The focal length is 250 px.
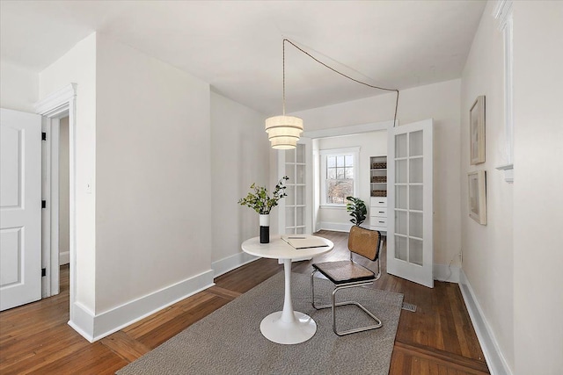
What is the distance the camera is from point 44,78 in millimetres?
2703

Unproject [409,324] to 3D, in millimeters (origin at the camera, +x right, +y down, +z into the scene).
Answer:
(1138, 1220, 2223)

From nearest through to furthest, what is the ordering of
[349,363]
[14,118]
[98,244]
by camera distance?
[349,363], [98,244], [14,118]

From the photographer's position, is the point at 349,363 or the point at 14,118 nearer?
the point at 349,363

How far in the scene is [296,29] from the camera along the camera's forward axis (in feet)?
6.98

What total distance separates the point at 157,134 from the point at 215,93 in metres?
1.30

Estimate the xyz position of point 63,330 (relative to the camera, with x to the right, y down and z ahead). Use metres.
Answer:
(-1.89, 1.25, 2.17)

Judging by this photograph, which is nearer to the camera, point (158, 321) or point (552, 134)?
point (552, 134)

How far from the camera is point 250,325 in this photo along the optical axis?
7.16 feet

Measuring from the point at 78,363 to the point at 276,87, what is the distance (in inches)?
133

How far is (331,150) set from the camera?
274 inches

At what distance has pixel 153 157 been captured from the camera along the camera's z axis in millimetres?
2531

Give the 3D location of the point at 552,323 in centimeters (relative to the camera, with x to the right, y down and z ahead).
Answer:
(51, 26, 47)

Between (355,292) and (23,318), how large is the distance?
333cm

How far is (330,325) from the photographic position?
2.18m

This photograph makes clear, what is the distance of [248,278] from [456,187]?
9.65 ft

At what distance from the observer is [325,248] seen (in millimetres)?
2041

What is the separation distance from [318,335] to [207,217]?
6.15ft

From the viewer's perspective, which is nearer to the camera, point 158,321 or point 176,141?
point 158,321

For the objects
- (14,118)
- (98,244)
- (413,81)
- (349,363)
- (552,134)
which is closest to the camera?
(552,134)

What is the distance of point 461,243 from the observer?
3102 millimetres

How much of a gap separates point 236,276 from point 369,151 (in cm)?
464

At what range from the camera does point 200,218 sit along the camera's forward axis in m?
3.07
